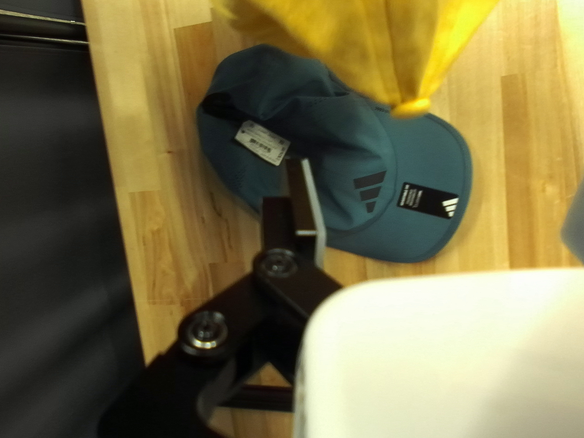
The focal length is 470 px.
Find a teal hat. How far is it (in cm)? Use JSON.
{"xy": [389, 162], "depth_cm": 44.2}
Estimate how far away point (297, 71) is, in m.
0.446
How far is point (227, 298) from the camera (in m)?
0.101
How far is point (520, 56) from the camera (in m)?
0.431
